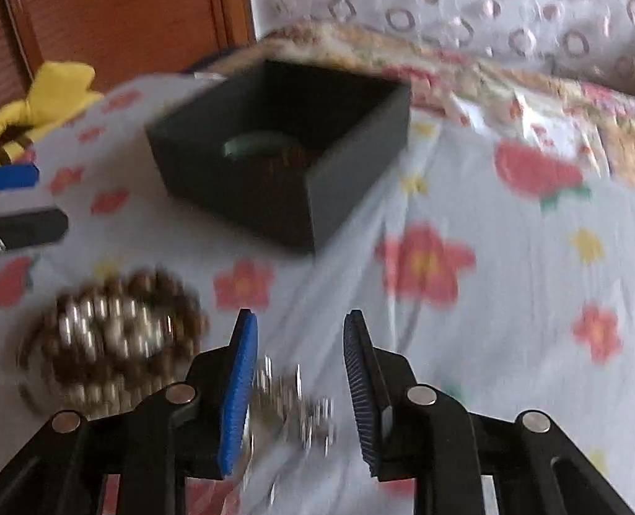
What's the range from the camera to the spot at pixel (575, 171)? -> 24.4 centimeters
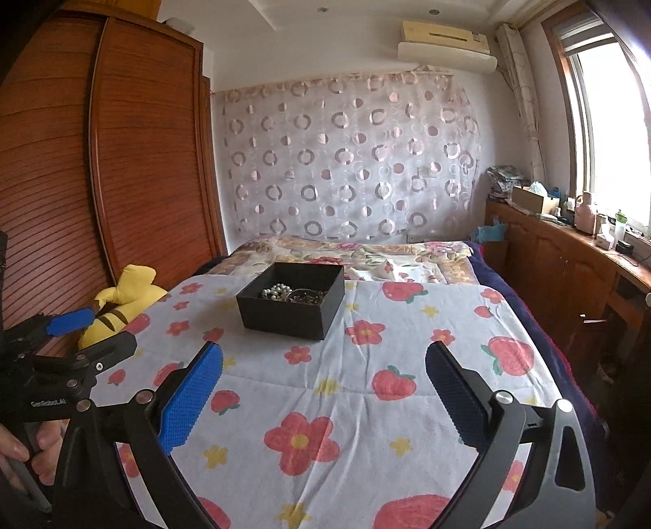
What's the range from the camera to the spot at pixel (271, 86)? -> 171.9 centimeters
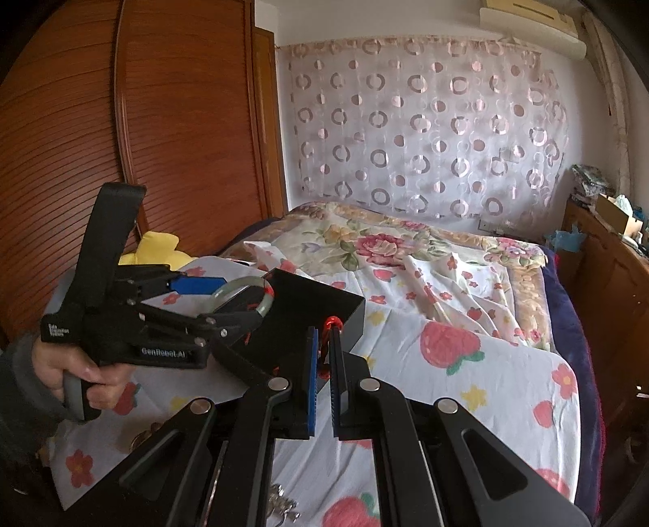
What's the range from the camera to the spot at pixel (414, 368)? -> 23.5 centimeters
